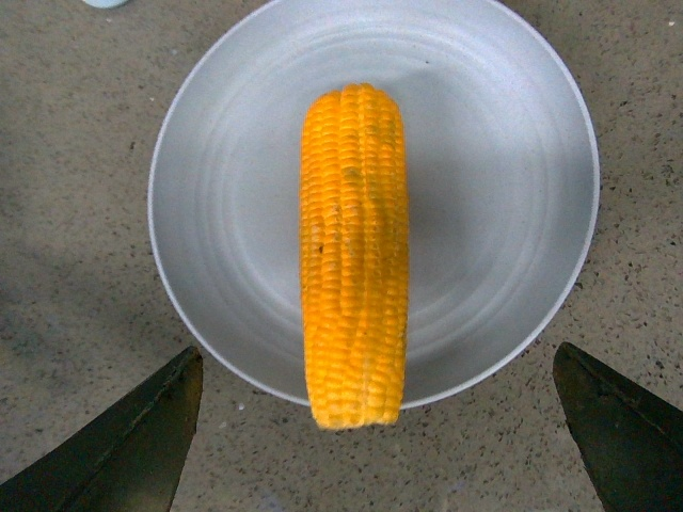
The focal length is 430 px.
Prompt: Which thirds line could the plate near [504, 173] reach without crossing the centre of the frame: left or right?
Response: right

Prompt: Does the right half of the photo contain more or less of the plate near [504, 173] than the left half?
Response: more

